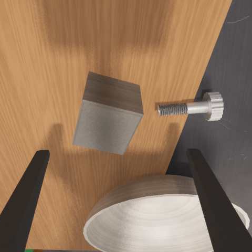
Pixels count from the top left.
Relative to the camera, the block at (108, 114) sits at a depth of 11.3 centimeters.
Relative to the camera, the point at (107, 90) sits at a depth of 12.1 centimeters.
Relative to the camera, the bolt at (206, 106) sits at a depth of 13.7 centimeters.
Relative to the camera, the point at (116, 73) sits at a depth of 13.3 centimeters.
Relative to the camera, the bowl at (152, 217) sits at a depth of 26.2 centimeters.
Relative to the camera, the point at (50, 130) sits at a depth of 16.5 centimeters.
